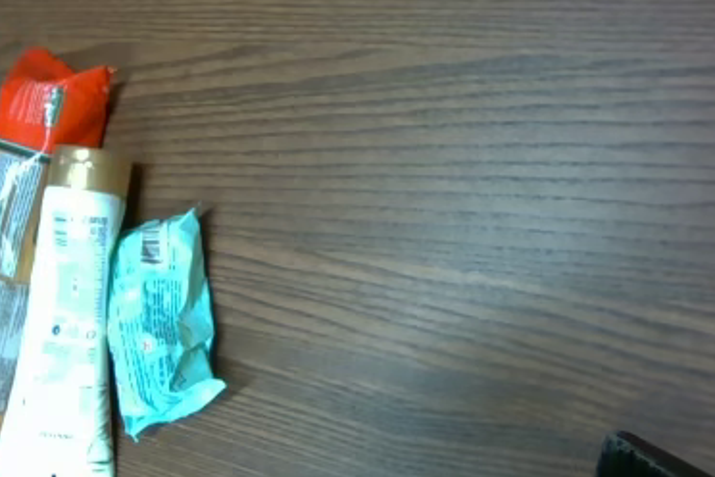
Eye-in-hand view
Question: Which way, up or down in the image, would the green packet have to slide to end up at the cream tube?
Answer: Down.

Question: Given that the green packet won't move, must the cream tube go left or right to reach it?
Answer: Right.

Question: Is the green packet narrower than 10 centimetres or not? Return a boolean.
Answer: True

